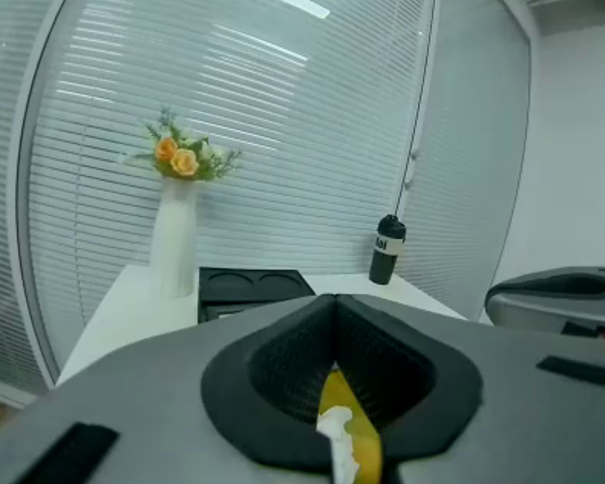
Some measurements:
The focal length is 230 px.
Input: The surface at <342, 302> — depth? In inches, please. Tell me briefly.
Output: About 4.3 inches from the camera.
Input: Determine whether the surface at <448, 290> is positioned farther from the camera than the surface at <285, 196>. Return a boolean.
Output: true
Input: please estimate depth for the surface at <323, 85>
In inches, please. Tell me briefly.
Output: Maybe 20.6 inches.
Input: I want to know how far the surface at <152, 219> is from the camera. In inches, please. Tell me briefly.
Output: Looks like 20.2 inches.
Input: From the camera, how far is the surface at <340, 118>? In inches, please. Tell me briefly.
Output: Somewhere near 22.7 inches.
